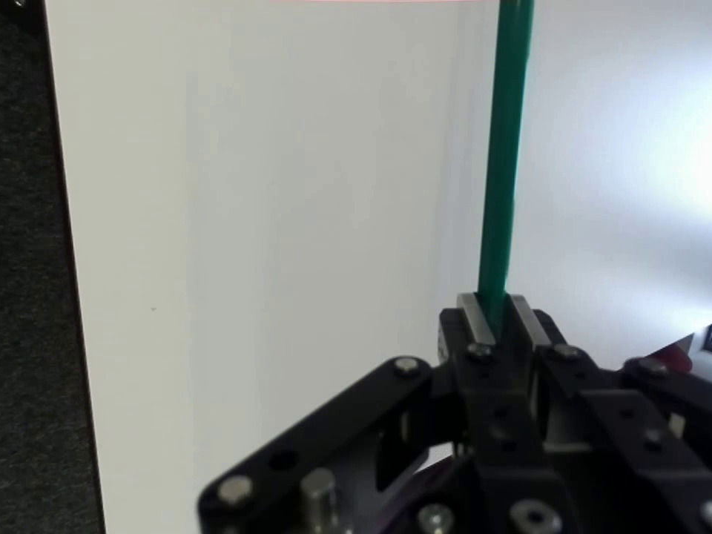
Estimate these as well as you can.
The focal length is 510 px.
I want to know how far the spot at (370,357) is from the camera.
approximately 22.3 inches
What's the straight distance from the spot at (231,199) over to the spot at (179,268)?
approximately 2.7 inches
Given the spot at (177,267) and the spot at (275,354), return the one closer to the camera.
the spot at (177,267)
